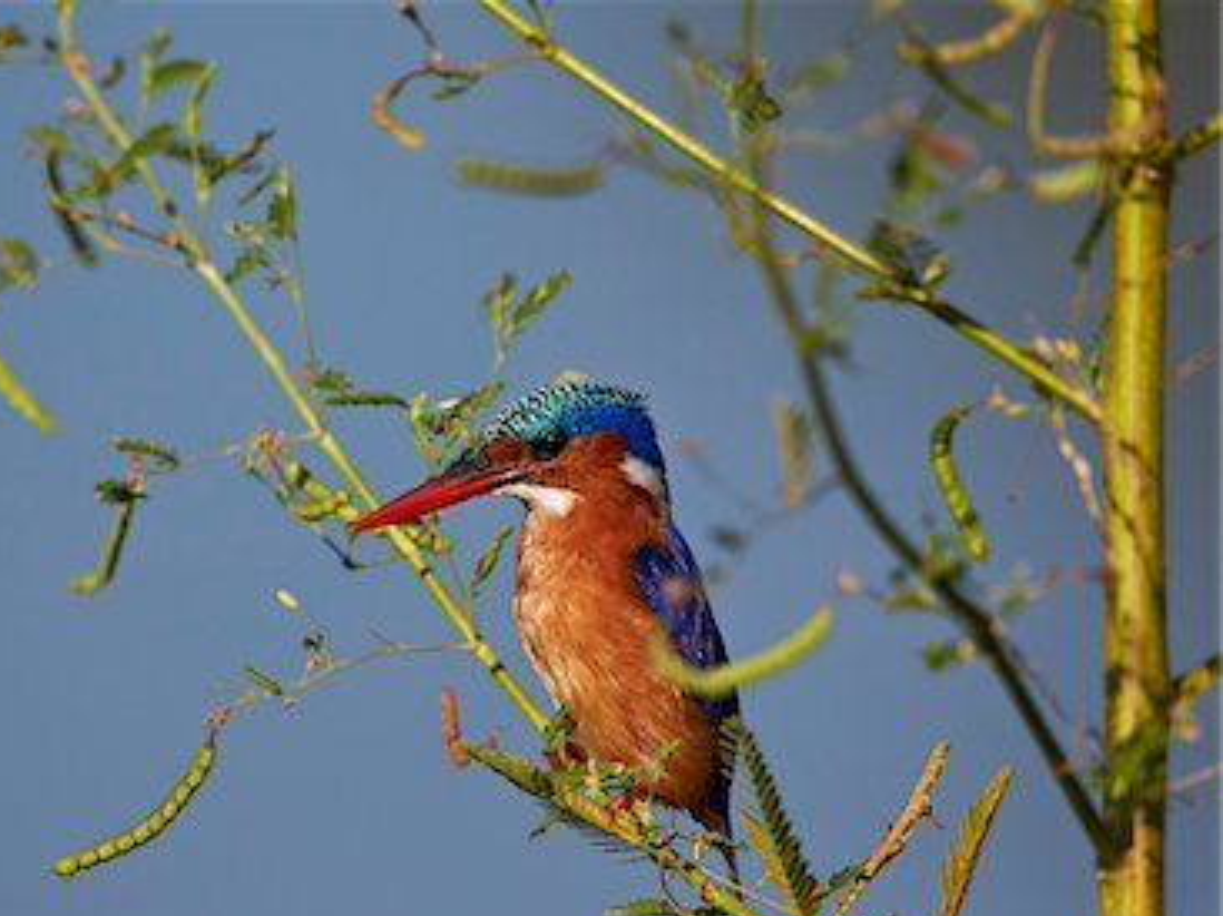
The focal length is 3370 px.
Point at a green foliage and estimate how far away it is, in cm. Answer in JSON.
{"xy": [776, 837], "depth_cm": 66.3}
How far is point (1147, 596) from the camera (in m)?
0.561
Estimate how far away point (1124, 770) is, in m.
0.551
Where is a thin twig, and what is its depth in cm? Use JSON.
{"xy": [893, 837], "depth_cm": 65.7}
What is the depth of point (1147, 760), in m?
0.552
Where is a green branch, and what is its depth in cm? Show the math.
Location: (910, 549)
Endpoints: (750, 235), (1104, 850)
Apparent size = √((1104 − 750)² + (850 − 235)²) = 710 px
Physical size ≈ 11.3 cm
Depth = focal length × physical size / apparent size = 3370 × 11.3 / 710 = 53.6 cm
